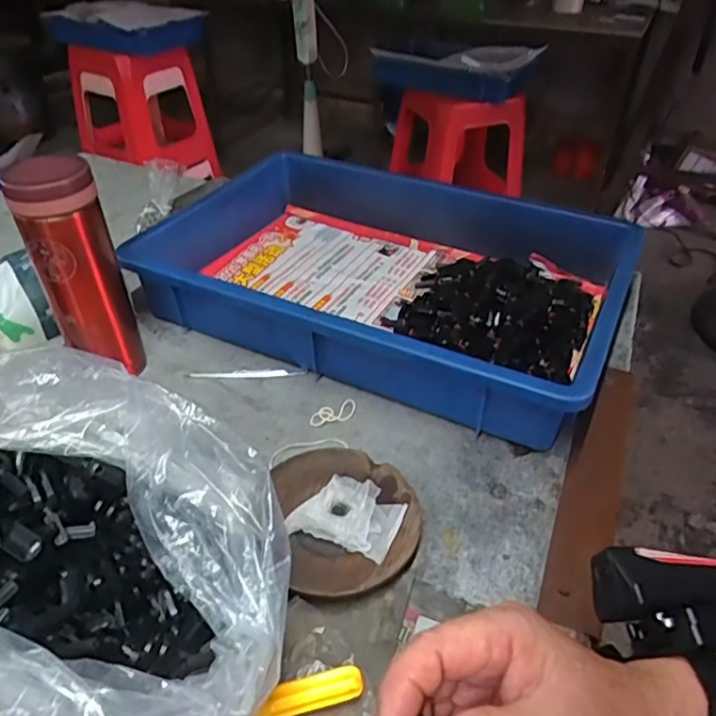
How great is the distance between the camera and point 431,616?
36.1 cm

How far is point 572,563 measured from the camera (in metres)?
0.39

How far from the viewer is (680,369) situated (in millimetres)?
1536

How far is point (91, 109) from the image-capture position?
2132mm

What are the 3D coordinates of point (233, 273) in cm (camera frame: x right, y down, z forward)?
(-13.7, -9.3, 66.1)

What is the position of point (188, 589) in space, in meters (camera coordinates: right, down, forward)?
(-0.083, 0.114, 0.296)

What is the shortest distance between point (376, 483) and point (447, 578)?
85mm

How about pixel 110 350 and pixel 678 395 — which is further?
pixel 678 395

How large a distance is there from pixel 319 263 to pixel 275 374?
0.19 metres

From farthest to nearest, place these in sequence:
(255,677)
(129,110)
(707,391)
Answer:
1. (129,110)
2. (707,391)
3. (255,677)

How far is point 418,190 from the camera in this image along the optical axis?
681 mm

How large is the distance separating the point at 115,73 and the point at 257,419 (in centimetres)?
187.9

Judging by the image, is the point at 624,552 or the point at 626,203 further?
the point at 626,203

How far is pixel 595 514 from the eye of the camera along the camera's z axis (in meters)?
0.43

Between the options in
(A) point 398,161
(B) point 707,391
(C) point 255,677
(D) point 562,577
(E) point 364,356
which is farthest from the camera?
(A) point 398,161

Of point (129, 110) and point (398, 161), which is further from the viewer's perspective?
point (398, 161)

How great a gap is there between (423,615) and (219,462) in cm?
15.6

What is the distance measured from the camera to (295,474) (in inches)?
17.52

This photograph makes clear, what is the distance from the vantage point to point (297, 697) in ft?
1.02

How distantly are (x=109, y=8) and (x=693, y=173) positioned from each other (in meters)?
2.02

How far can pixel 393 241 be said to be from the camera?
0.71 meters

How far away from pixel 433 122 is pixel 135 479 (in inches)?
73.05

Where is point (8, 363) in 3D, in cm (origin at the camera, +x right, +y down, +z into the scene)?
(-16.9, 0.2, 29.0)
